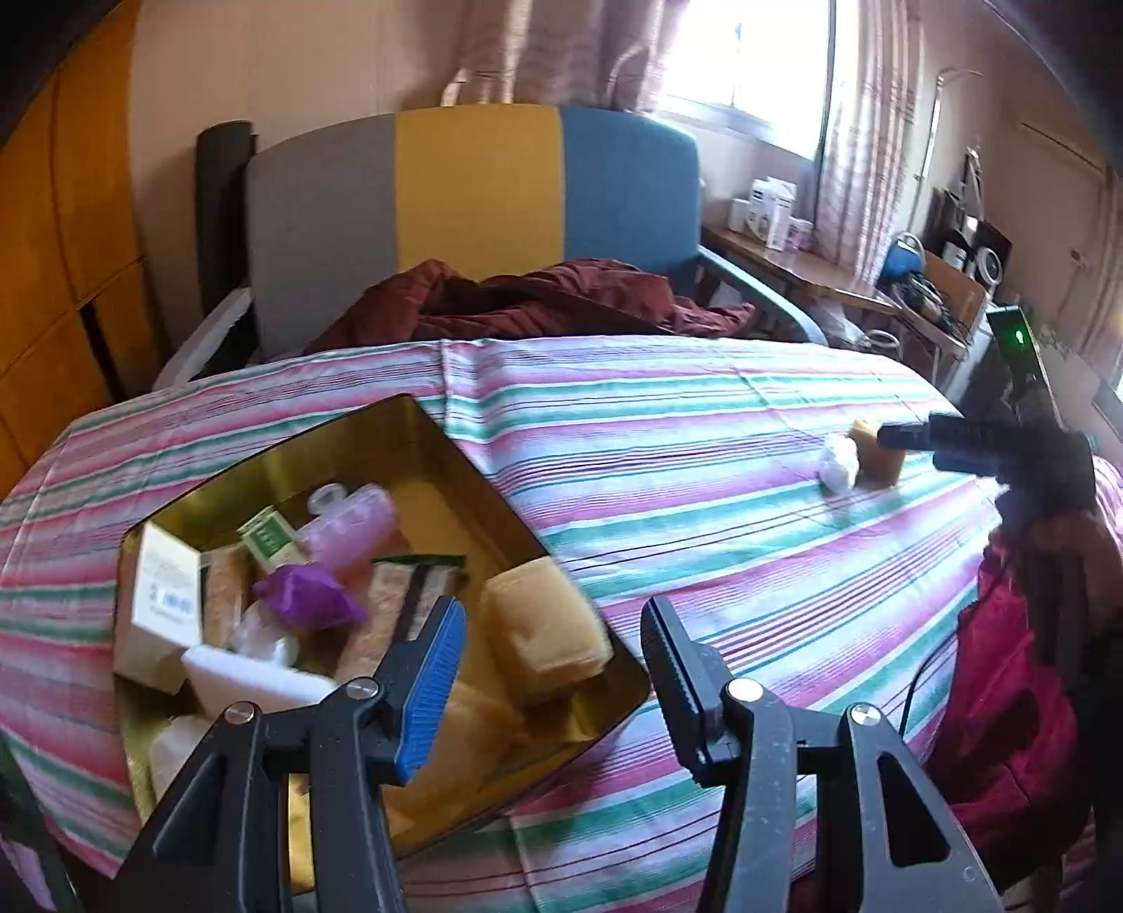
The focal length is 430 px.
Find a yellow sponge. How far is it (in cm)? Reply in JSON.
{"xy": [547, 633], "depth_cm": 17.2}
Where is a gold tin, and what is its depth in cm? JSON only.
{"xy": [448, 448], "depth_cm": 28.8}
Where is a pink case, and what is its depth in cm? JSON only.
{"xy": [349, 525], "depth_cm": 25.2}
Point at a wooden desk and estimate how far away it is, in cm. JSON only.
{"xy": [806, 266], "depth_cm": 102.0}
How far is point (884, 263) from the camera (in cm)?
121.6
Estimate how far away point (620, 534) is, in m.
0.301
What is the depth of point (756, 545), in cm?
30.3
